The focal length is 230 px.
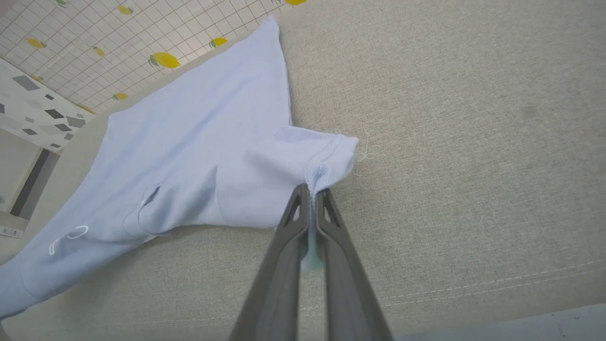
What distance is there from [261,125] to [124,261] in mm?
253

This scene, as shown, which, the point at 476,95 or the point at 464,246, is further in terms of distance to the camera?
the point at 476,95

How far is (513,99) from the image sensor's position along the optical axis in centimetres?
19.8

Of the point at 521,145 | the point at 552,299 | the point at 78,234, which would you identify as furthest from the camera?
the point at 78,234

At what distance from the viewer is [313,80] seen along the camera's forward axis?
28.8 centimetres

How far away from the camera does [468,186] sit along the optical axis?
0.180m

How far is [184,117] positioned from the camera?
346mm

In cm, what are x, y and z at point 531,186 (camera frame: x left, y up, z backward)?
(-16.8, -1.3, -16.4)

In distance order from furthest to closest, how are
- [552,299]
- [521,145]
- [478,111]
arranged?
[478,111] > [521,145] > [552,299]

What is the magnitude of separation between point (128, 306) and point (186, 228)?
12.3 cm

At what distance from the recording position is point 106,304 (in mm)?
289

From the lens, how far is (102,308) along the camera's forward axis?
0.952ft

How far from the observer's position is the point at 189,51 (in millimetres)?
959

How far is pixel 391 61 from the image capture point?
0.257m

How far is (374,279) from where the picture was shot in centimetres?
18.5

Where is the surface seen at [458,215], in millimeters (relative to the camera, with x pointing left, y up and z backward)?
(-120, -35, -177)

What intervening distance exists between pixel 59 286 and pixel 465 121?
44.7cm

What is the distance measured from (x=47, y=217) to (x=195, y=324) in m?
0.434

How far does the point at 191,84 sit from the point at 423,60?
1.135 ft

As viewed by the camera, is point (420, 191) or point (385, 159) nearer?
point (420, 191)

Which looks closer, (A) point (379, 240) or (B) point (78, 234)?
(A) point (379, 240)

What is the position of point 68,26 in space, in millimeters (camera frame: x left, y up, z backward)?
(868, 532, -811)

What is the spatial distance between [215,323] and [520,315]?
24.6 centimetres
